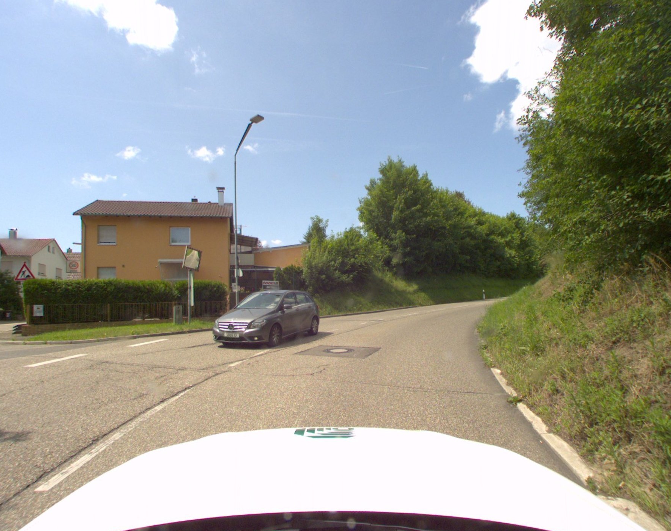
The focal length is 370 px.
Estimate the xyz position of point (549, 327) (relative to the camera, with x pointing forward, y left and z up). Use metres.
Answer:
(5.63, -3.21, -0.93)

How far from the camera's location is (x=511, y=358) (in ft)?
19.5

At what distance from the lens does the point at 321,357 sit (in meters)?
7.93

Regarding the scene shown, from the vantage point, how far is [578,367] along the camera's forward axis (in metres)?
4.06

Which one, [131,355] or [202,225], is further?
[202,225]

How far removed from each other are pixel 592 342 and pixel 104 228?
26568mm

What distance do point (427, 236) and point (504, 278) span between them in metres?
18.4

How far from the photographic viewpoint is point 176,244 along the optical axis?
80.5 ft

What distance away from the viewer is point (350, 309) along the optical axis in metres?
24.4

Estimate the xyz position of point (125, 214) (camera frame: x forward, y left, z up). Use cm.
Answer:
(2320, 1359, 324)

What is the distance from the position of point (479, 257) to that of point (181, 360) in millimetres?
47671

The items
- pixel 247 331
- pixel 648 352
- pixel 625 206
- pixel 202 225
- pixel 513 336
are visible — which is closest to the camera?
pixel 648 352

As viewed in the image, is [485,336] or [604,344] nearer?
[604,344]

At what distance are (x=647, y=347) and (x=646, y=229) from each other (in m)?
3.11

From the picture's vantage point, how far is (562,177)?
6485 millimetres

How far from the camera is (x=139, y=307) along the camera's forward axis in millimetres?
16026

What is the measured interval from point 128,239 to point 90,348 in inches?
638

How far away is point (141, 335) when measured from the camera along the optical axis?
12.2m

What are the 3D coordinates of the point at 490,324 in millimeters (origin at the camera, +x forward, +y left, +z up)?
(8917, -3696, -1420)

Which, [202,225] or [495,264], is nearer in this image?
[202,225]

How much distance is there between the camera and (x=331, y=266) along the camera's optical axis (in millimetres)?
26192

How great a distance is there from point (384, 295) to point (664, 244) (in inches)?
998

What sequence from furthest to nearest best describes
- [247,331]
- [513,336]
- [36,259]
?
[36,259]
[247,331]
[513,336]
